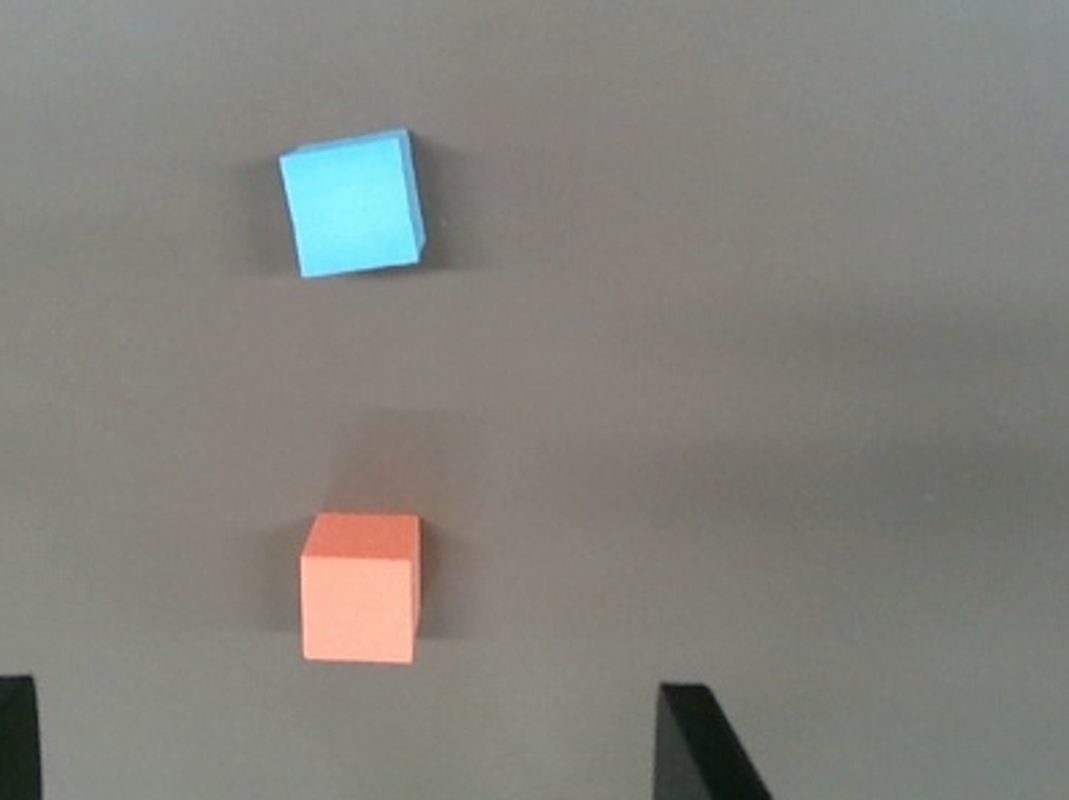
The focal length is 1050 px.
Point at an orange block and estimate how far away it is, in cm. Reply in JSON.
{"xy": [362, 557], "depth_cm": 57.4}
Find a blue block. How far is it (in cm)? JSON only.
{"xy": [351, 185], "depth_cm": 52.3}
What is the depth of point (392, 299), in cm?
58.6
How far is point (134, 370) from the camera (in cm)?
60.5
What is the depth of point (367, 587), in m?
0.570
